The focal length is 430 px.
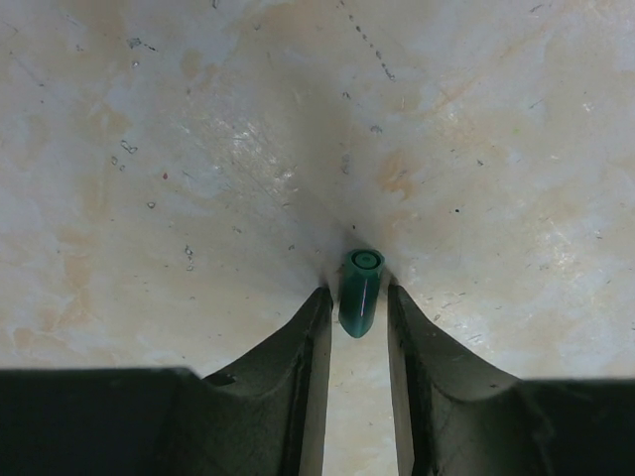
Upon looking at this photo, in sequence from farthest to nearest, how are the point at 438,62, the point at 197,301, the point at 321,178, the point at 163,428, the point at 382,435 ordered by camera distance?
1. the point at 382,435
2. the point at 197,301
3. the point at 321,178
4. the point at 438,62
5. the point at 163,428

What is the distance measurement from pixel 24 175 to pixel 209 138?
0.057m

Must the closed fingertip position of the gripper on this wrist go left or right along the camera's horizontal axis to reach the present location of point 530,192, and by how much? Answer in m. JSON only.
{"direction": "right", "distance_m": 0.047}

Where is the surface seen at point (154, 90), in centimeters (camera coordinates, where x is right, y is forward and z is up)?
(-4.0, 11.0, 3.7)

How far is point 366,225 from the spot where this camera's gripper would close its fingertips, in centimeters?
2.9

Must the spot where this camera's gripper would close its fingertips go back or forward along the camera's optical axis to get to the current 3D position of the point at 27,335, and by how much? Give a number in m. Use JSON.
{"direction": "forward", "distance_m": 0.030}

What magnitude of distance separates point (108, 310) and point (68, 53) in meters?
0.094

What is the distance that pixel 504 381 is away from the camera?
0.067 metres

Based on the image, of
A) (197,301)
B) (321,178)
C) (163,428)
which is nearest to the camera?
(163,428)

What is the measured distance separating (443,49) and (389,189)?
40 mm

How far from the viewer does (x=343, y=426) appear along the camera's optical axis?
8.27 inches

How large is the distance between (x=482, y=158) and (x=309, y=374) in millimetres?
73

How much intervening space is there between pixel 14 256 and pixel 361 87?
12.7 cm

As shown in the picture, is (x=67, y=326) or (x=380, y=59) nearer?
(x=380, y=59)

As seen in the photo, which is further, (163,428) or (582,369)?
(582,369)

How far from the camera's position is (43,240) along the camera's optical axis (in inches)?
5.71

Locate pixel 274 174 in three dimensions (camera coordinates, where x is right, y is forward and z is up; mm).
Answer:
(-12, 122, 18)

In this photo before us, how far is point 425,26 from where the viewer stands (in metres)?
0.094

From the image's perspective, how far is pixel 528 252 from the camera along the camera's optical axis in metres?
0.133

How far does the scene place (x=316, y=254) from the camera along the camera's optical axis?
14.0 cm

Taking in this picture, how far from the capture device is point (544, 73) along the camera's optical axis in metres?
0.098

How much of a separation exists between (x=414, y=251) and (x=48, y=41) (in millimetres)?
110

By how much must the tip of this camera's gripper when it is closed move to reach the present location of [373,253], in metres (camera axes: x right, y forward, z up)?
(0.003, -0.012, 0.014)

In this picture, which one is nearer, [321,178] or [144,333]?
[321,178]

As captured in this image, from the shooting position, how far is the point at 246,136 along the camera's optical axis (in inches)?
4.55

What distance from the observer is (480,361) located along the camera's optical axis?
0.079 meters

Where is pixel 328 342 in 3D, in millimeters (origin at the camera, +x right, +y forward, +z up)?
(4, 139, -34)
